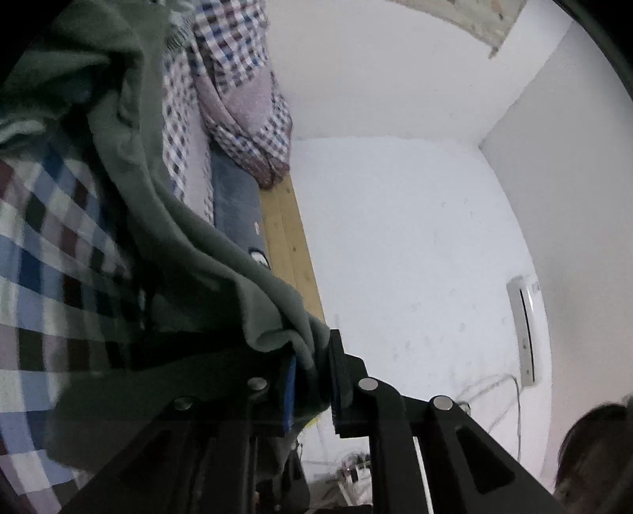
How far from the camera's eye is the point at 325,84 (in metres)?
1.077

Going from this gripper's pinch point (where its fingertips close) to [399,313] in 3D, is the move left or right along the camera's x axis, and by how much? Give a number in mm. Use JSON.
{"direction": "right", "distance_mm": 474}

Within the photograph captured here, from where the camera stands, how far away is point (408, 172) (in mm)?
1528

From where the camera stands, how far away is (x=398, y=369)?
3.791 ft

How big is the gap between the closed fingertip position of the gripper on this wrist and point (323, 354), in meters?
0.028

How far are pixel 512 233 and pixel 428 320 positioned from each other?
1217 mm

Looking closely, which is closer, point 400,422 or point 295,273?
point 400,422

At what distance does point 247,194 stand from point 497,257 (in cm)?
170.9

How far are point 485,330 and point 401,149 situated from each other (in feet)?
4.677

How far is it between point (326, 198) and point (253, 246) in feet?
2.182

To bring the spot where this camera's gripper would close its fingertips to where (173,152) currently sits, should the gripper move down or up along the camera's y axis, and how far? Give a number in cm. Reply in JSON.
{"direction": "up", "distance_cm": 30.0}

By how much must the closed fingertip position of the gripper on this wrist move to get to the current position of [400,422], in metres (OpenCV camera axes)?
(0.025, 0.006, -0.076)

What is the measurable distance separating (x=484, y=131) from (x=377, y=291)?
1953mm

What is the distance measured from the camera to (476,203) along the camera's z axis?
153.3 cm

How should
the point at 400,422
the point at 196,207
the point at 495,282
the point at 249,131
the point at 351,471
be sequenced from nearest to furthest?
the point at 400,422
the point at 196,207
the point at 249,131
the point at 351,471
the point at 495,282

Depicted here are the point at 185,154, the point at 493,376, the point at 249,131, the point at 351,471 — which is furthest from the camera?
the point at 493,376

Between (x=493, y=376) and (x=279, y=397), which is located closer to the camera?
(x=279, y=397)

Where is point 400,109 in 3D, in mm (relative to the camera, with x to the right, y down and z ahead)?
(622, -1147, 1335)

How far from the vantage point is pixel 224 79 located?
52.4cm

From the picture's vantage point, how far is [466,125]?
4.914ft

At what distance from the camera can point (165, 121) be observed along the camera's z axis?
368 mm

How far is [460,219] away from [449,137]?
863 mm

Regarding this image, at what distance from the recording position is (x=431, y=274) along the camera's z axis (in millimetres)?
1321

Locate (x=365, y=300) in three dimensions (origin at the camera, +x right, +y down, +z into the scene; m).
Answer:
(0.281, 0.138, 1.246)

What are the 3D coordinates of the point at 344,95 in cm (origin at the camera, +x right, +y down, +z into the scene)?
(20.2, -107.6, 117.6)

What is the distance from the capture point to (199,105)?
1.992 ft

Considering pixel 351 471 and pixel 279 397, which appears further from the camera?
pixel 351 471
